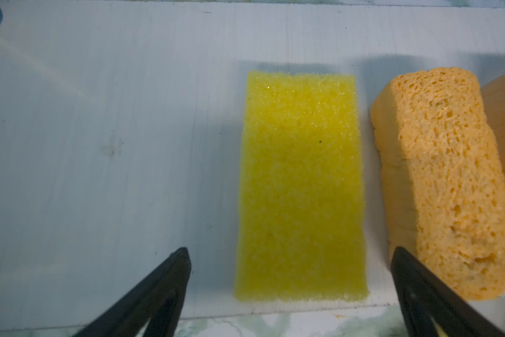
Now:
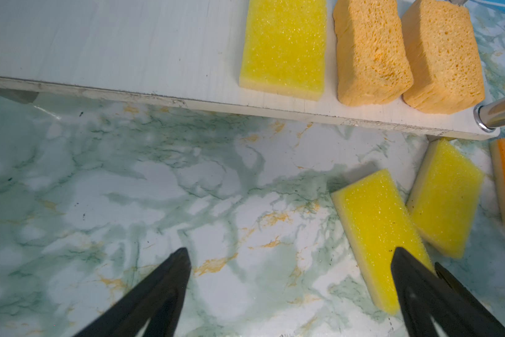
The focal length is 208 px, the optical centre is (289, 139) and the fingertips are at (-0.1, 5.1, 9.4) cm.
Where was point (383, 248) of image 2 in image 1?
out of view
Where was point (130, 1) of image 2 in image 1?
[93, 170]
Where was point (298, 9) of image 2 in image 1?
[315, 147]
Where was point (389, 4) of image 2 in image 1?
[470, 105]
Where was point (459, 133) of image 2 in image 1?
out of view
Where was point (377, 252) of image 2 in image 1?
out of view
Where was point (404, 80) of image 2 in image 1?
out of view
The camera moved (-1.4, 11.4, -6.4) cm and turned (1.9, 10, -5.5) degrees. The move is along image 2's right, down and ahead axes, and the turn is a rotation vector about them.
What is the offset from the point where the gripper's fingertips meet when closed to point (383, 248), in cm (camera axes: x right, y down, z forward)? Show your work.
Same point in image 1: out of view, so can't triangulate
Depth ≈ 20.9 cm
Right of the camera ≈ 9.4 cm
Down from the camera ≈ 10.3 cm
Offset = (right, down, depth) − fingertips = (9.4, 10.3, 20.9) − (-0.1, 5.1, 9.4) = (9.5, 5.2, 11.5) cm
Between the fingers? no
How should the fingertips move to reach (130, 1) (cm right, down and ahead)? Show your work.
Same point in image 1: (93, 170)
Lens distortion: small
Corrected for the turn = (93, 170) rotated by (-1.9, -10, 5.5) degrees = (6, 159)
Shift in y = 159 − 1 = 158 px
Pixels from centre = 159 − 139 = 20 px
Depth = (focal length × move down − pixels from centre × move ahead) / shift = (208 × 11.4 − 20 × (-6.4)) / 158 = (2371.2 − (-128)) / 158 = 2499.2 / 158 = 15.8 cm
Right of the camera ≈ -12.2 cm
Down from the camera ≈ -9.8 cm
Offset = (right, down, depth) − fingertips = (-12.2, -9.8, 15.8) − (-0.1, 5.1, 9.4) = (-12.1, -14.9, 6.4) cm
Between the fingers? no
